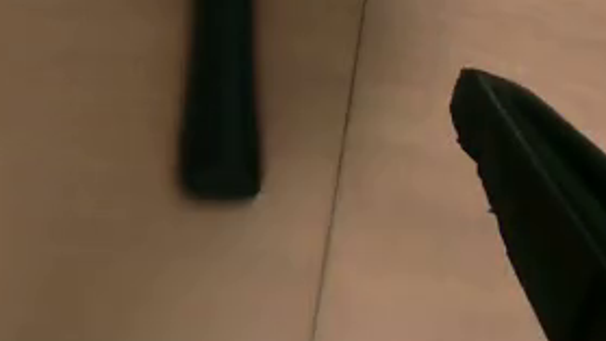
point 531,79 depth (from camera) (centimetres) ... 21.4
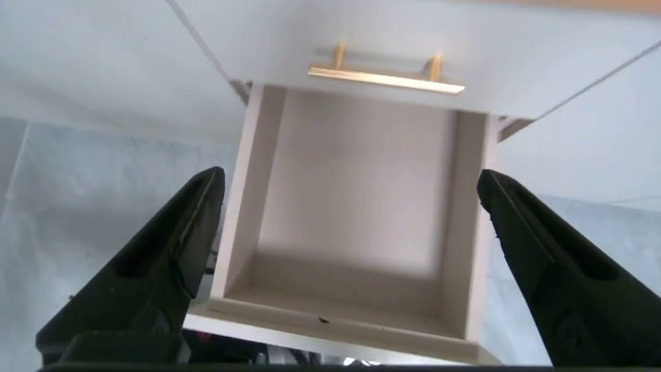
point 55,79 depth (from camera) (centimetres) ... 49.2
